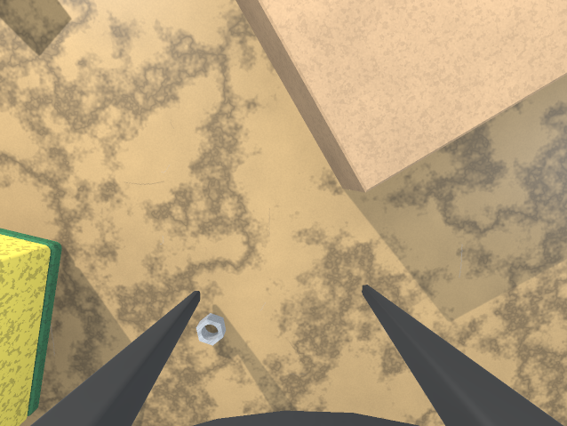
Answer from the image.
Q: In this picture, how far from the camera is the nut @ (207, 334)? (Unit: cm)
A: roughly 14.5cm
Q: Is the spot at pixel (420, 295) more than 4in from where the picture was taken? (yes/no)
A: yes
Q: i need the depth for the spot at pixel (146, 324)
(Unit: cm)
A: roughly 14.8cm
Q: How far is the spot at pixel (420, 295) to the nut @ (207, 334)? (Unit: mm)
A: roughly 116mm
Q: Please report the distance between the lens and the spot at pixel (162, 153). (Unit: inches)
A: roughly 5.4in
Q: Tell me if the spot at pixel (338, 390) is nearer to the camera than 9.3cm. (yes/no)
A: no
